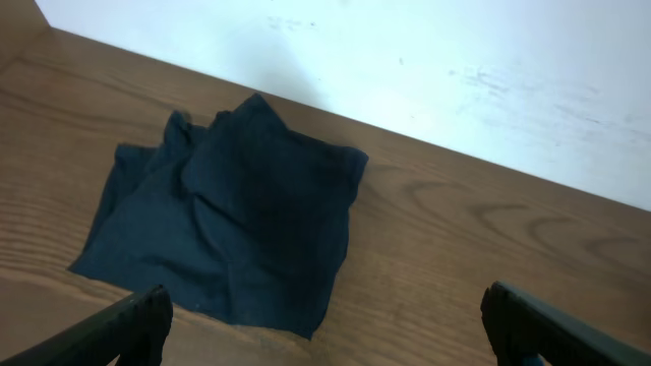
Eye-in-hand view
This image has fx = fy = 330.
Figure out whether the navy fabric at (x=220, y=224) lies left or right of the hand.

left

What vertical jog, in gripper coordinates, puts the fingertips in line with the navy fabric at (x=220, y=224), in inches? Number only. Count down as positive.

5.4

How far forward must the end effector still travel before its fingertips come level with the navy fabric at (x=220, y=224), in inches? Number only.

9.8

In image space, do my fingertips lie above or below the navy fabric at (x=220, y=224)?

below

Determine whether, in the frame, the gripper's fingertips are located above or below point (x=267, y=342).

above

